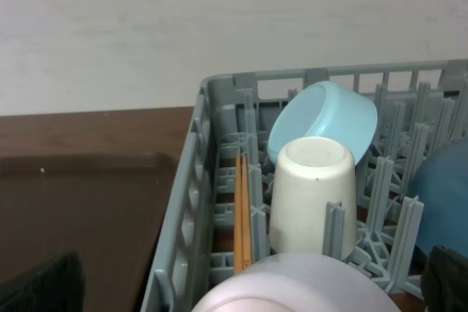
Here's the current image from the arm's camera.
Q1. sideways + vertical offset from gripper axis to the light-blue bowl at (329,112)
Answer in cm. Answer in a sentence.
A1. It's 7.1 centimetres to the right and 2.3 centimetres down.

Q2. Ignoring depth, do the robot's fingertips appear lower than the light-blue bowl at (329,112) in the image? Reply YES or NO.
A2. YES.

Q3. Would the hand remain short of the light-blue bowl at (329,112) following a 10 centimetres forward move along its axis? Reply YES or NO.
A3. YES

